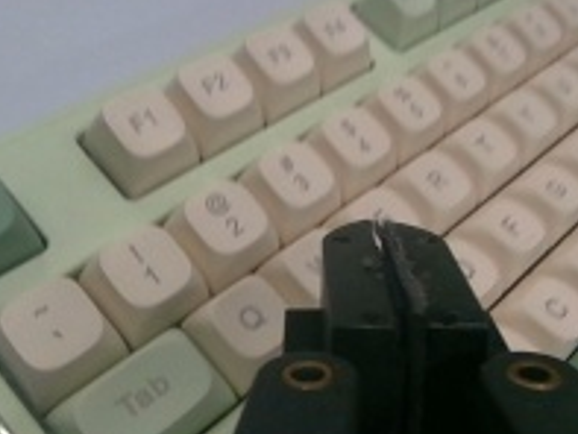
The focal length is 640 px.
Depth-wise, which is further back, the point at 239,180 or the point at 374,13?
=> The point at 374,13, by depth.
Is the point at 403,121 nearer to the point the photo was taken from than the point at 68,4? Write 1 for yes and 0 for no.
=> 1
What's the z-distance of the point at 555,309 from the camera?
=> I'd say 129 millimeters.
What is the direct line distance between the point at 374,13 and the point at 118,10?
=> It's about 86 millimeters.
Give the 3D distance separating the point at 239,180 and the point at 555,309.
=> roughly 71 millimeters
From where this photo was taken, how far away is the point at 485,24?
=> About 187 millimeters.
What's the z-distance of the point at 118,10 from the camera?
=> I'd estimate 211 millimeters.
